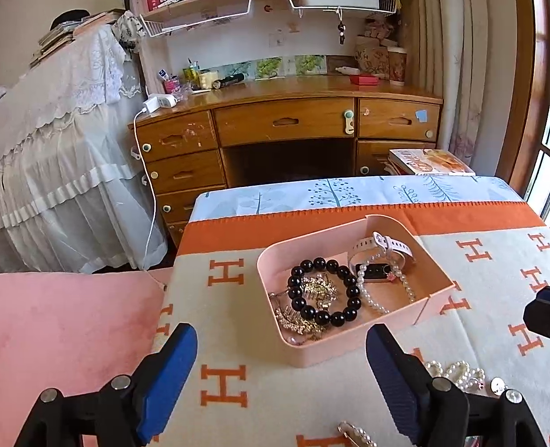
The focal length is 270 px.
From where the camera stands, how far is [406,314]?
0.22m

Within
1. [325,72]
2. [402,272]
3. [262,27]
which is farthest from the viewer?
[325,72]

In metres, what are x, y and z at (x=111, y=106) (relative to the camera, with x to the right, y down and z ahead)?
(-0.677, -0.512, 0.922)

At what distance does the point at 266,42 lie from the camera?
1166 millimetres

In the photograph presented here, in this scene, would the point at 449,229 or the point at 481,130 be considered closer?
the point at 449,229

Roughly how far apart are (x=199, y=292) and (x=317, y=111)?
2.533ft

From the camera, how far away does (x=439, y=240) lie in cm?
33.7

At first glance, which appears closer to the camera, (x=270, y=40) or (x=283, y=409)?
(x=283, y=409)

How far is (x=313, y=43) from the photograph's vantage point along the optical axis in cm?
115.8

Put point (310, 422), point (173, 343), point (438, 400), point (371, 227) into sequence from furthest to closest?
point (371, 227) → point (310, 422) → point (173, 343) → point (438, 400)

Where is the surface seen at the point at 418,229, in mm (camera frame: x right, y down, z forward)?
(207, 5, 358)

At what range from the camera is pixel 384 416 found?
0.584ft

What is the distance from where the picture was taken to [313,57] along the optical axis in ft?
3.95

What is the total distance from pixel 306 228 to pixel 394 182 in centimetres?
21.3

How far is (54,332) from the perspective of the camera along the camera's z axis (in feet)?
1.39

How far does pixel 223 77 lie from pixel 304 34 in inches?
18.38

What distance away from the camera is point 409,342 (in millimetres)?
231

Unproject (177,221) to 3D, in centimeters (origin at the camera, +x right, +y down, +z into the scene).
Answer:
(-43.4, -1.6, 117.5)

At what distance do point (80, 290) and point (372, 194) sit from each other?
26.14 inches

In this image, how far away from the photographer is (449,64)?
2.301 ft

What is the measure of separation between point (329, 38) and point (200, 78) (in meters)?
0.66

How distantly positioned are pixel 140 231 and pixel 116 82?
2.208 feet

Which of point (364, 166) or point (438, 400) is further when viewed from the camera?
point (364, 166)
